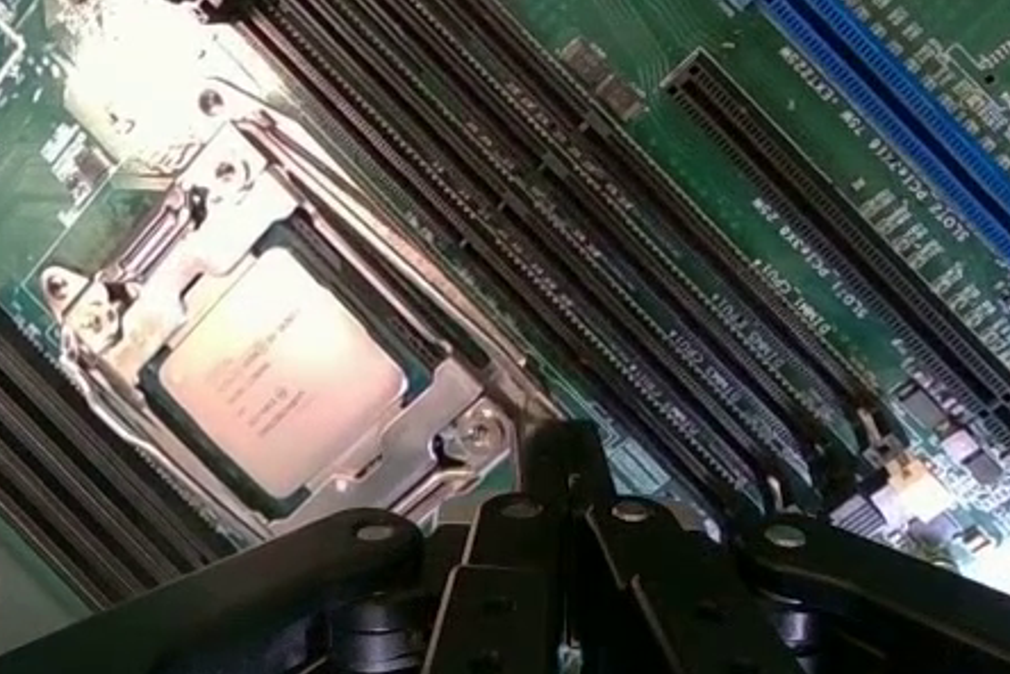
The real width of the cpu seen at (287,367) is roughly 0.037 metres.
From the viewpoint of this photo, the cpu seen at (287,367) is 0.176 metres away.
